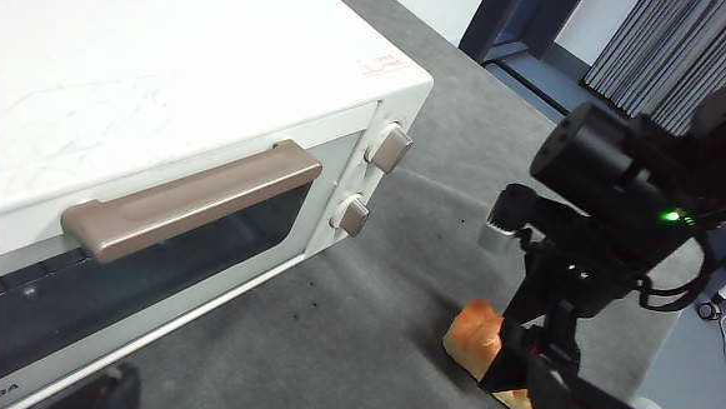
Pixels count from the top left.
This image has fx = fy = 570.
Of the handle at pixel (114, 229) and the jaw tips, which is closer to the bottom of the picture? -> The jaw tips are nearer the bottom of the picture than the handle at pixel (114, 229).
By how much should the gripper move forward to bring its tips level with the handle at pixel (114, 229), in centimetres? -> That'd be 11.7 cm.
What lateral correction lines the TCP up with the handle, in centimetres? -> Roughly 9.3 cm to the left.
